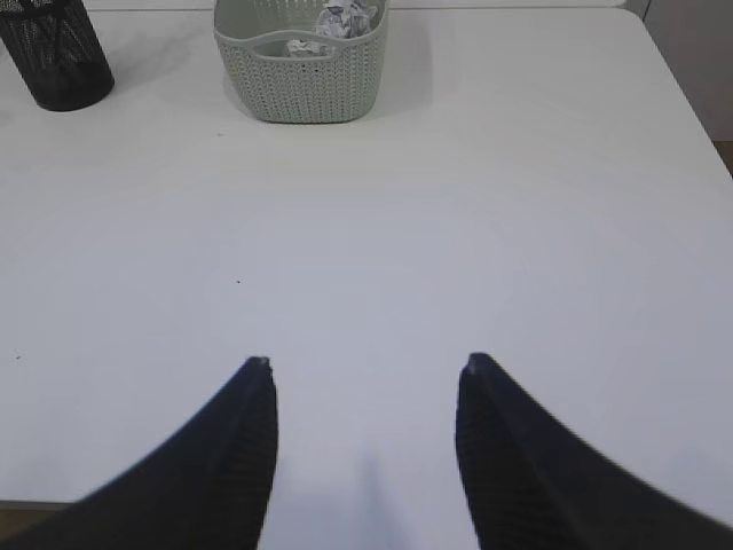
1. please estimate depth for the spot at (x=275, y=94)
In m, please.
About 0.510 metres
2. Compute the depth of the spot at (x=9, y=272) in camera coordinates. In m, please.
About 0.437 metres
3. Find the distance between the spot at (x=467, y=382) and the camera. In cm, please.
About 10.6 centimetres
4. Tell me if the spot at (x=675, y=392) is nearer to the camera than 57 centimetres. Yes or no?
Yes
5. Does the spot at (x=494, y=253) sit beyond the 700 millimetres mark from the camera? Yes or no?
No
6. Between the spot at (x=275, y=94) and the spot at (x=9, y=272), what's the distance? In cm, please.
About 25.9 centimetres
